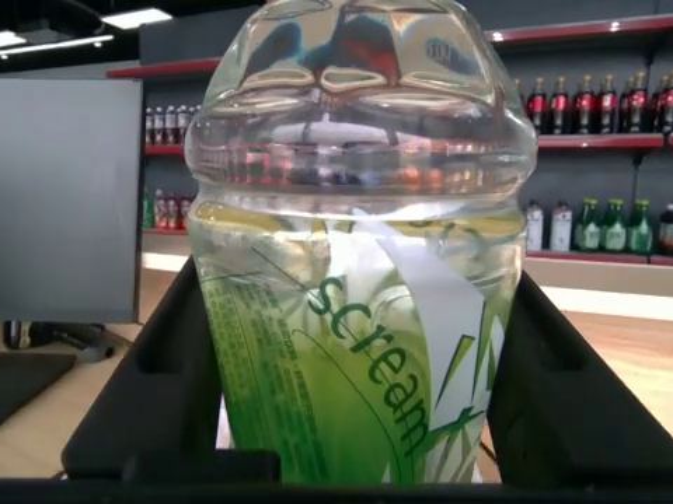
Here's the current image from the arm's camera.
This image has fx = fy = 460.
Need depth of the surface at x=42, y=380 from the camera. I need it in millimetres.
558
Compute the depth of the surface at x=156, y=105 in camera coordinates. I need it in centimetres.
198.6
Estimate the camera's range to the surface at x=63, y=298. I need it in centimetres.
51.0
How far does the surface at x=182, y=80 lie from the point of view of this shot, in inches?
75.2
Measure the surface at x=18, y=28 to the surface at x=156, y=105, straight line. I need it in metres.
1.091
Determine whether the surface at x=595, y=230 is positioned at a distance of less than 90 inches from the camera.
yes
